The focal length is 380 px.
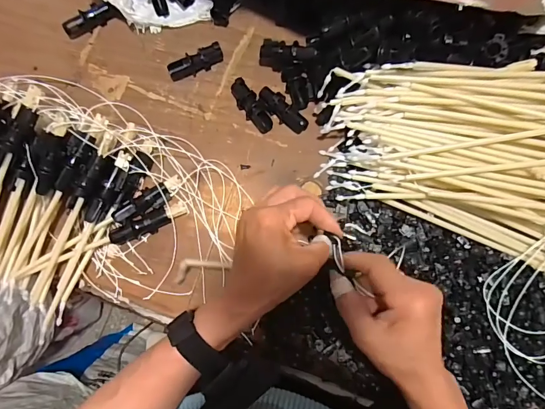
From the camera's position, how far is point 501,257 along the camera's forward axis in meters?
0.413

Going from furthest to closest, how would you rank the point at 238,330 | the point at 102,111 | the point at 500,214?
the point at 102,111 → the point at 500,214 → the point at 238,330

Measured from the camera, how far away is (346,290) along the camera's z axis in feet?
1.041

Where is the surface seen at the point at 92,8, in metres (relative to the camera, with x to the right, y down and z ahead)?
(-0.218, -0.237, 0.470)

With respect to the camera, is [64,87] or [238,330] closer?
[238,330]

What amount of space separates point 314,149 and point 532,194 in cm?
21.9

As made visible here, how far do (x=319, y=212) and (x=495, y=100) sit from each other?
221mm

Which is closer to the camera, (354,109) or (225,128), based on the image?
(354,109)

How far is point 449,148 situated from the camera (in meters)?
0.392

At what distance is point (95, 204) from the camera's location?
0.400 m

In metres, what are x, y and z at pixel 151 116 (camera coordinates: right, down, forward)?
(-0.147, -0.104, 0.462)

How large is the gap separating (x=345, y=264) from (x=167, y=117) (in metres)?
0.280

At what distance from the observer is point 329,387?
1.264 ft

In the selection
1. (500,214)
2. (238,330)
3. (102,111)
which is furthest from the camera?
(102,111)

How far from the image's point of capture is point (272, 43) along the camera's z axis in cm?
44.9

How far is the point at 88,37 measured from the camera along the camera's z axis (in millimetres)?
486

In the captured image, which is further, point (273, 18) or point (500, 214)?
point (273, 18)

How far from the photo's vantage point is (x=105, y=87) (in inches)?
18.57

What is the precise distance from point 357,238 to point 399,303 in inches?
5.48

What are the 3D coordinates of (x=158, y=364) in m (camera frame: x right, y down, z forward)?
(-0.089, 0.125, 0.289)

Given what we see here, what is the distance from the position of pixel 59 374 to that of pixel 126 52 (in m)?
0.605

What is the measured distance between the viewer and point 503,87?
398 millimetres

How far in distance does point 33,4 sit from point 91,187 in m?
0.280
